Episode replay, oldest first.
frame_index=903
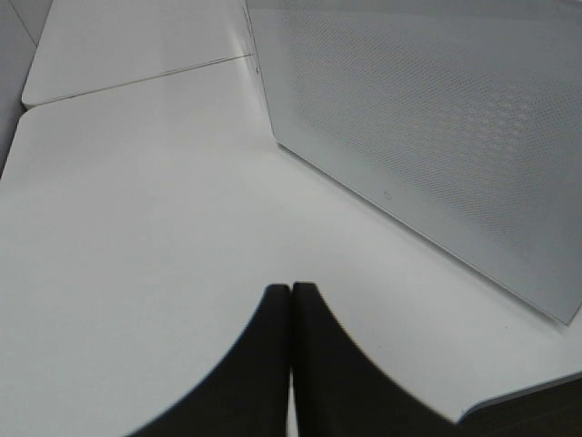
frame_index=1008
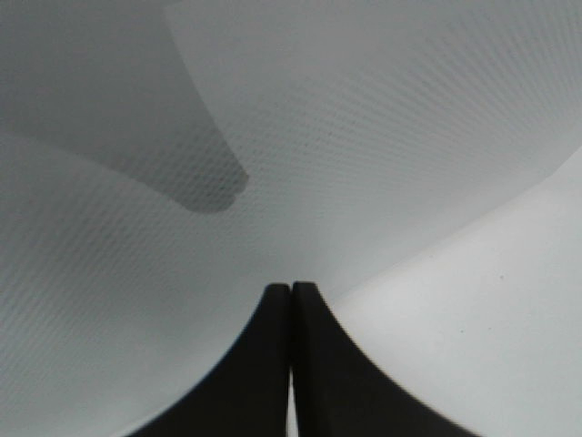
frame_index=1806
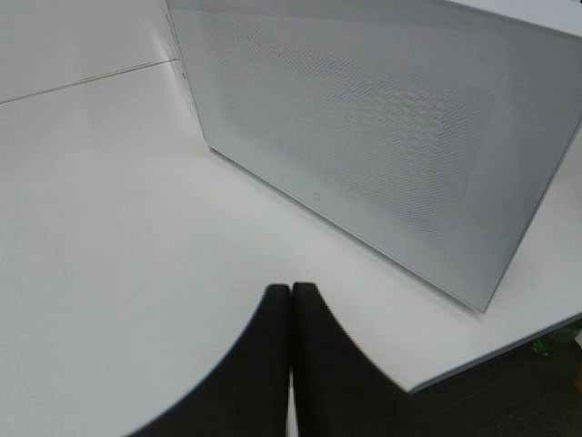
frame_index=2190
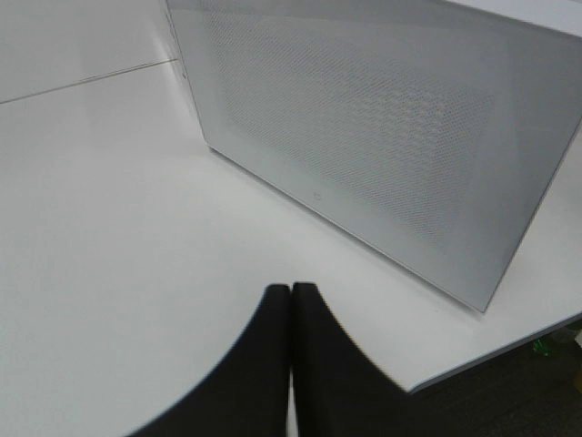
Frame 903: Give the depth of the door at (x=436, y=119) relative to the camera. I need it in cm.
31.2 cm.

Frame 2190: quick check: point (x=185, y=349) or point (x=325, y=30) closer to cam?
Point (x=325, y=30).

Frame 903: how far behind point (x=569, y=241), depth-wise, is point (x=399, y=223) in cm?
15.4 cm.

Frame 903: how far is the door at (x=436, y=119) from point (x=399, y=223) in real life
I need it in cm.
14.9 cm.

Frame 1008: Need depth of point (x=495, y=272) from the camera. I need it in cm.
28.3 cm.

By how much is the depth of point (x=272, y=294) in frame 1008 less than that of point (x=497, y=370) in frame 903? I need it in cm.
22.6 cm.

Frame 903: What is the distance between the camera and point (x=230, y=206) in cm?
48.5 cm.

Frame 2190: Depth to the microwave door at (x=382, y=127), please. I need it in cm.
31.2 cm.

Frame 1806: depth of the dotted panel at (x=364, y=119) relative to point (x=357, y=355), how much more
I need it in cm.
23.7 cm.

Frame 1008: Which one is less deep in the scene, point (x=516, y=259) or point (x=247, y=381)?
Point (x=247, y=381).

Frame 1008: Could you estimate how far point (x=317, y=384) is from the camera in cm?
7.2 cm.

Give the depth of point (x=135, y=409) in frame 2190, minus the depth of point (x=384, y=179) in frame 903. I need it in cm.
-6.1 cm.

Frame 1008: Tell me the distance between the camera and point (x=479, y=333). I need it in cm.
26.4 cm.

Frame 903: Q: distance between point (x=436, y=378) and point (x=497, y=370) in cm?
4.5 cm.

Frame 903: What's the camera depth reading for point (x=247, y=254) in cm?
43.9 cm.

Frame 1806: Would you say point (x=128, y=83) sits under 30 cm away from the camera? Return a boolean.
False

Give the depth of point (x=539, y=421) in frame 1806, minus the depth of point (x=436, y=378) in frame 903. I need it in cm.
77.8 cm.

